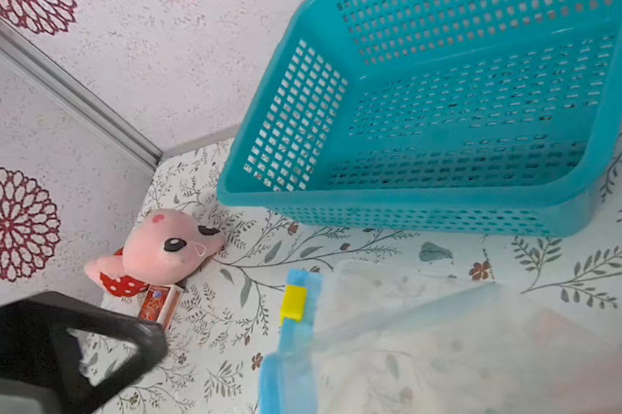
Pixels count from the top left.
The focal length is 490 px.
> To get the pink plush toy centred in the shot as soon as possible, should the camera turn left or right?
left
> Relative to the teal basket at 442,97, is steering to the left a move toward or away from it?
away from
